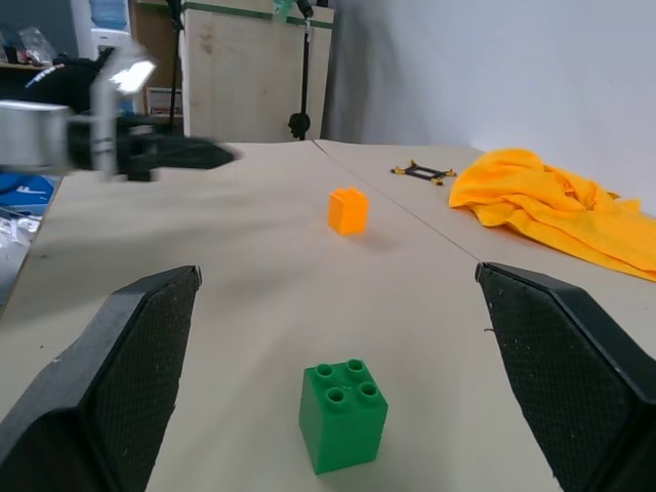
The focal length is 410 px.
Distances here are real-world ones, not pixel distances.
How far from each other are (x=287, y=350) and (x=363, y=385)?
85mm

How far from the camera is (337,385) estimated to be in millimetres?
191

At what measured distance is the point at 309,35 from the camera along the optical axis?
115.4 cm

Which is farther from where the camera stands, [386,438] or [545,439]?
[386,438]

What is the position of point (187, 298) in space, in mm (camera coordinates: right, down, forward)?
(-31, 13, 94)

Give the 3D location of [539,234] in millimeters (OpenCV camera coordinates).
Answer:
(263, -11, 485)

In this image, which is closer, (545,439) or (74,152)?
(545,439)

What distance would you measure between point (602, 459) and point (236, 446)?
175 millimetres

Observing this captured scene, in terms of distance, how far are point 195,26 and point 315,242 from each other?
88.4 centimetres

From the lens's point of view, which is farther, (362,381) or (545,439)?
(362,381)

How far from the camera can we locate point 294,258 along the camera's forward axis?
14.80 inches

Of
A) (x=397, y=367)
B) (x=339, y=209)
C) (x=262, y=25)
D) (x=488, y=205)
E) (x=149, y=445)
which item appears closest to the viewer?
(x=149, y=445)

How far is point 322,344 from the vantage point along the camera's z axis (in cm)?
27.3

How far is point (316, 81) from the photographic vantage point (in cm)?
122.9

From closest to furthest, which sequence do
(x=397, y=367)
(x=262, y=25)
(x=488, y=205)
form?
(x=397, y=367), (x=488, y=205), (x=262, y=25)

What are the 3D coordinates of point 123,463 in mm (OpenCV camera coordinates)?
(-31, 34, 63)

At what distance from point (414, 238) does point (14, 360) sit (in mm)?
365

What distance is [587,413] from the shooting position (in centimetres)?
6.4

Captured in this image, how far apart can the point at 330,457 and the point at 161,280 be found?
143 millimetres

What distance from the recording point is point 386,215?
1.659 feet

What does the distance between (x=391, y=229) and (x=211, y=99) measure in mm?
839

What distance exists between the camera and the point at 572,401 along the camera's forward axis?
0.221ft

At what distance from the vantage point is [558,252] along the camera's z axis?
0.467 metres
